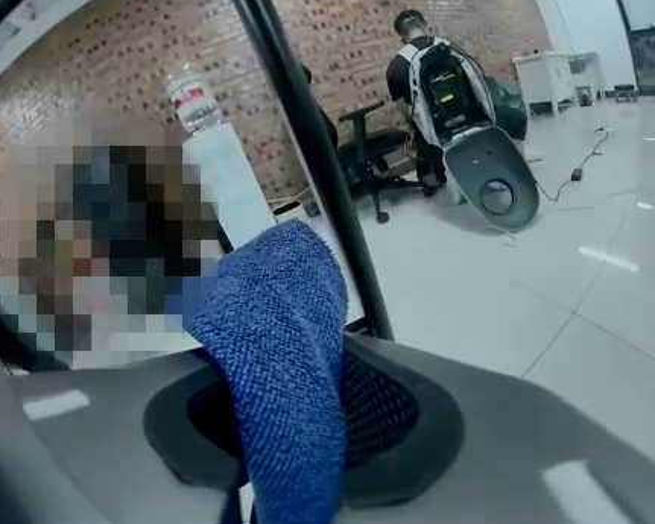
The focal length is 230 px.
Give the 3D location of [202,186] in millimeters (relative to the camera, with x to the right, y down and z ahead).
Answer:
(-677, -399, 1109)

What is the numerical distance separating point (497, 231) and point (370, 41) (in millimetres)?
1728

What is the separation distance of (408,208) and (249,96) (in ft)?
4.21

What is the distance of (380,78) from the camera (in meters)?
1.50

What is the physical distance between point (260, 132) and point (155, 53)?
967 millimetres

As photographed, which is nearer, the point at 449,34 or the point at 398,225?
the point at 398,225

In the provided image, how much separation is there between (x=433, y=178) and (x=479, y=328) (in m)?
0.99

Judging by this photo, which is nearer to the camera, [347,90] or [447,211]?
[447,211]

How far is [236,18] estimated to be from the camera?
1.00 m

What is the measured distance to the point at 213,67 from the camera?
1.12 meters

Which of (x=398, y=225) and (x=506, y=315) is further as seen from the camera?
(x=398, y=225)

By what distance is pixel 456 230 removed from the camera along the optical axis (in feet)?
3.05

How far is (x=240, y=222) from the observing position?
1246 mm

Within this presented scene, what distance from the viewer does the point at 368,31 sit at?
1.30 metres

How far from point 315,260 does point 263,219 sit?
4.112 feet

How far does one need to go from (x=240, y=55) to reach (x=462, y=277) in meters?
1.82

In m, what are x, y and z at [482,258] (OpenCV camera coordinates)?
(0.540, 0.003, 0.742)

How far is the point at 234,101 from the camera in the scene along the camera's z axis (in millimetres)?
1262

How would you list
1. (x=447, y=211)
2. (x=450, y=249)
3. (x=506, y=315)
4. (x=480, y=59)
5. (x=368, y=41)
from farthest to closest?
(x=480, y=59) → (x=368, y=41) → (x=447, y=211) → (x=450, y=249) → (x=506, y=315)

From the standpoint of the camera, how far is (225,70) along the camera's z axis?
1152 millimetres

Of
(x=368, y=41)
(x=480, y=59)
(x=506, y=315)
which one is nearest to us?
(x=506, y=315)

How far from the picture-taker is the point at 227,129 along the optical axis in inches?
40.45

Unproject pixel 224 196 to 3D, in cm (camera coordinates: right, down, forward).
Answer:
(-56.8, -35.0, 116.4)
